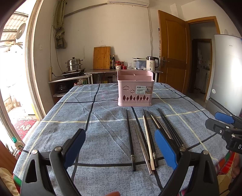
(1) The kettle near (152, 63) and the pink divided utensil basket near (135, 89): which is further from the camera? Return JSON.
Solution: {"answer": "kettle"}
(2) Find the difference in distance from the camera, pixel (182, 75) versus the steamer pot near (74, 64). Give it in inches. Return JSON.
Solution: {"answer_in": 9.6}
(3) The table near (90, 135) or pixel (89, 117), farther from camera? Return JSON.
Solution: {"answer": "pixel (89, 117)"}
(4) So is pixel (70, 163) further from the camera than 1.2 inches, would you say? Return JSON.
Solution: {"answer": true}
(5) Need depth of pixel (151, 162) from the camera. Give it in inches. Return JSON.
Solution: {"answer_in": 6.3}
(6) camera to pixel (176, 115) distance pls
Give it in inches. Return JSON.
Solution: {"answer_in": 12.0}
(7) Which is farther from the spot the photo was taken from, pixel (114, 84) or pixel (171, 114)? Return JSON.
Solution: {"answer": "pixel (114, 84)"}
